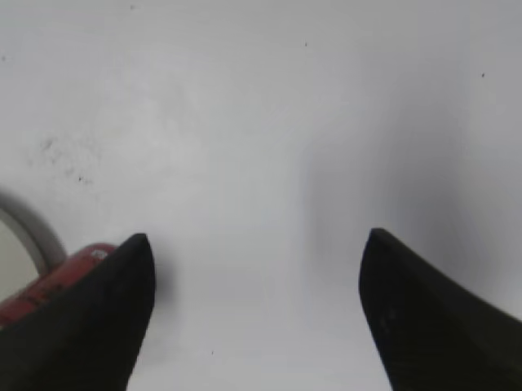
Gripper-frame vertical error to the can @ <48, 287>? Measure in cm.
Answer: down: 9
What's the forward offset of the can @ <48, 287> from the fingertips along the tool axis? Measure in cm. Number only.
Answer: 11
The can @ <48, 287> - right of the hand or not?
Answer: no
